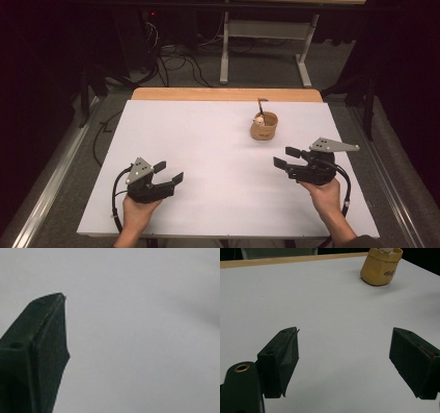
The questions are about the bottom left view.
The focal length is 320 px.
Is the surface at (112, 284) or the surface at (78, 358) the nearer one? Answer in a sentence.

The nearer one is the surface at (78, 358).

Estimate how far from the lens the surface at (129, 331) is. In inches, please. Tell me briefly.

11.2 in or so.

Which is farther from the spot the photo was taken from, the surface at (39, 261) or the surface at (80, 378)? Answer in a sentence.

The surface at (39, 261) is the more distant one.

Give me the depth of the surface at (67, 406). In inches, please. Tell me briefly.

Depth: 9.8 in.

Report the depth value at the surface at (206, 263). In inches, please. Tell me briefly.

Looks like 12.6 in.

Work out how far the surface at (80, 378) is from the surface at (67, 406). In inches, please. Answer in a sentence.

It comes to 1.0 in.

